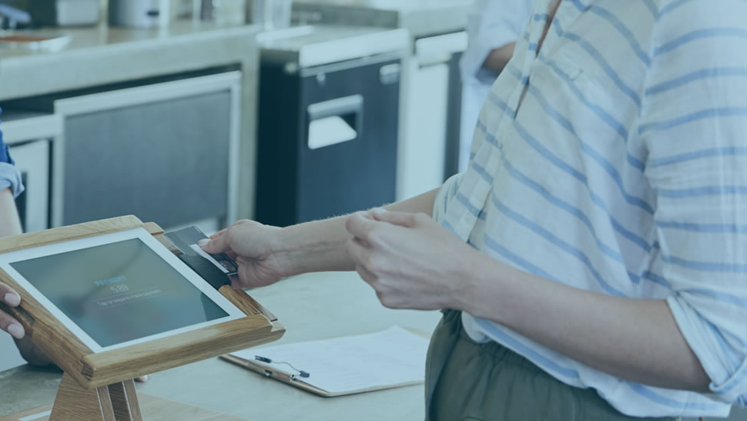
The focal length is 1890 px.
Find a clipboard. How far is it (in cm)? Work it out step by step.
Pixel: (308, 379)
Opposite edges: (221, 358), (423, 367)
Apparent size = √((423 − 221)² + (367 − 358)²) = 202 px
Physical size ≈ 21.8 cm
Distance from the camera = focal length × physical size ÷ apparent size = 1890 × 21.8 ÷ 202 = 204.0 cm
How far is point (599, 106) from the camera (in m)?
1.499
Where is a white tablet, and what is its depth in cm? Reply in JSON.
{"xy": [117, 289], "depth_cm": 176.9}
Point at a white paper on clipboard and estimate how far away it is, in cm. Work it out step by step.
Pixel: (351, 360)
Opposite edges: (231, 355), (425, 360)
Apparent size = √((425 − 231)² + (360 − 355)²) = 194 px
Physical size ≈ 21.5 cm
Distance from the camera = focal length × physical size ÷ apparent size = 1890 × 21.5 ÷ 194 = 209.5 cm
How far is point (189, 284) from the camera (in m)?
1.799
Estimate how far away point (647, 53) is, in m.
1.480
